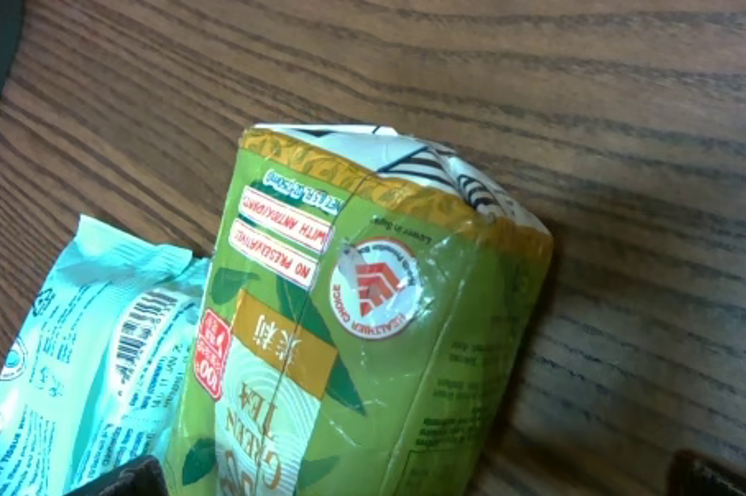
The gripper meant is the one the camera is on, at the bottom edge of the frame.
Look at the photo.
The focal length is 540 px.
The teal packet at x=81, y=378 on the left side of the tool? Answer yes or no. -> Yes
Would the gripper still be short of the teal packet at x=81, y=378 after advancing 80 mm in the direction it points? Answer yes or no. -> No
